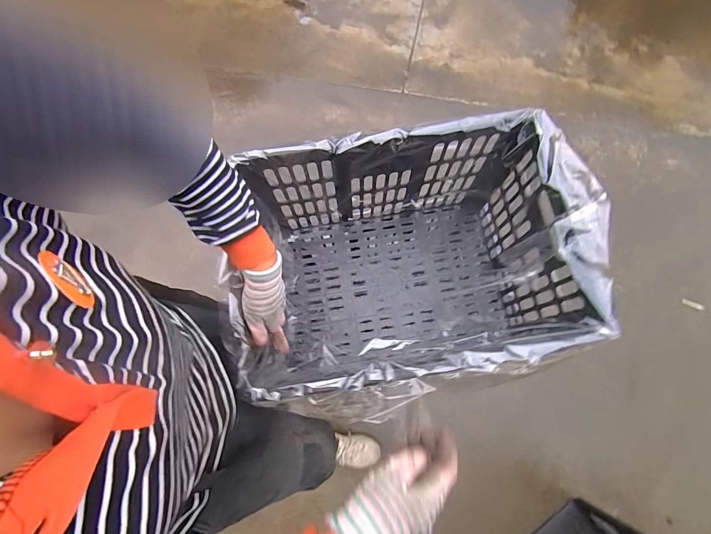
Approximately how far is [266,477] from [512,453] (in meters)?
0.98

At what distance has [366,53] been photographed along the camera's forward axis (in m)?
1.58

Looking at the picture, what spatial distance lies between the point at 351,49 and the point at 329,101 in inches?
10.88

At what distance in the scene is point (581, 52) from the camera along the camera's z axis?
151.7cm

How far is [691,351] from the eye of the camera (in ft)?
4.13

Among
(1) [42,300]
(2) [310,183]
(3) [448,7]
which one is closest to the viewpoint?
(1) [42,300]

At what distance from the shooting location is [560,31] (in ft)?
4.97

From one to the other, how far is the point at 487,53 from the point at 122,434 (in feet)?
6.13

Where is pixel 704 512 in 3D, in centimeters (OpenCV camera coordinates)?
(108.3, 76.4, 108.3)

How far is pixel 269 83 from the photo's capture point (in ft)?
5.02

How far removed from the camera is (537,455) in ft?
3.90

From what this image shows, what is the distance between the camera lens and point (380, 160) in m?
0.57

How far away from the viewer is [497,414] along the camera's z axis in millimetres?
1316

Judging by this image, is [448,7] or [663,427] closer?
[663,427]

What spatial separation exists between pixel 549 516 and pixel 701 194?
1309 mm

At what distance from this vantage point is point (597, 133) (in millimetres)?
1421

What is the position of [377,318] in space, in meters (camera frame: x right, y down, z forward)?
(0.046, 0.107, 0.729)

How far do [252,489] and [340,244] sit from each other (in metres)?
0.47

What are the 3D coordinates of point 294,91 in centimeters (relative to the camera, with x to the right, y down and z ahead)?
(-26.7, -77.4, 153.4)

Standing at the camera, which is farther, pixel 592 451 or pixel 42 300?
pixel 592 451

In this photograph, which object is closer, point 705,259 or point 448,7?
point 705,259

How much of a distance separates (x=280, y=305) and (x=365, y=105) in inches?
51.64

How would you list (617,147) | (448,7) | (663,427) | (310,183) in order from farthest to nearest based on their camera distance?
(448,7)
(617,147)
(663,427)
(310,183)
